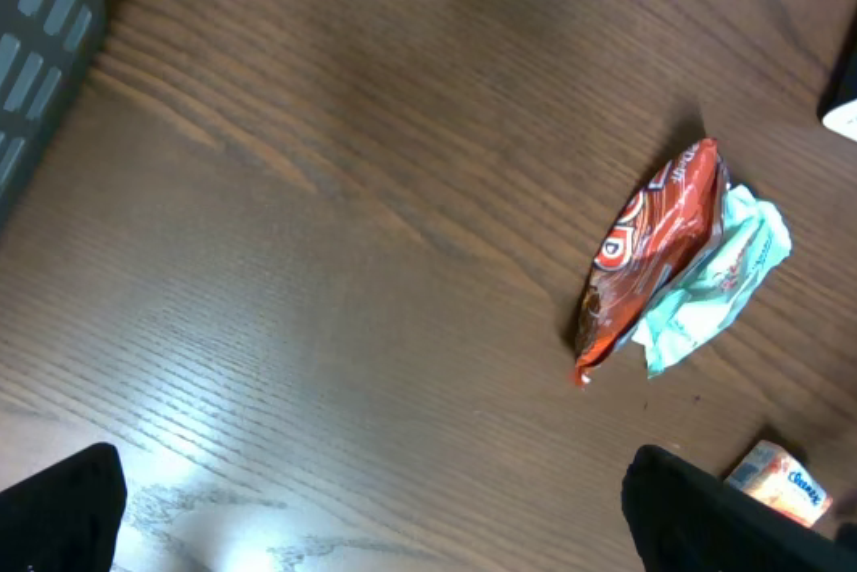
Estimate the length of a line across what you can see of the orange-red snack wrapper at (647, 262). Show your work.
Physical span ≈ 4.8 cm
Opposite edges: (610, 228), (668, 282)
Span in pixels = sqrt((668 - 610)^2 + (282 - 228)^2) = 79 px
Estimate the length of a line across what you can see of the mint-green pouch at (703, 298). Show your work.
Physical span ≈ 12.5 cm
Opposite edges: (649, 376), (771, 203)
Span in pixels = sqrt((771 - 649)^2 + (376 - 203)^2) = 212 px
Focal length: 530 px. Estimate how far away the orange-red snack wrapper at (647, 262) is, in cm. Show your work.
Depth = focal length * physical span / span in pixels = 530 * 4.8 / 79 = 32.2 cm
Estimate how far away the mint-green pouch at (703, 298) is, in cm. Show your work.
Depth = focal length * physical span / span in pixels = 530 * 12.5 / 212 = 31.2 cm
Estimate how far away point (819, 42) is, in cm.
34.1
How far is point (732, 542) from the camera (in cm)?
6.8
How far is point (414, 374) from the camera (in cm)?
32.8
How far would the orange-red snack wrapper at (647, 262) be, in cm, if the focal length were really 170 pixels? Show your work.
Depth = focal length * physical span / span in pixels = 170 * 4.8 / 79 = 10.3 cm
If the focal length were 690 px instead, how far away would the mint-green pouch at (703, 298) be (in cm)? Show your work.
Depth = focal length * physical span / span in pixels = 690 * 12.5 / 212 = 40.7 cm
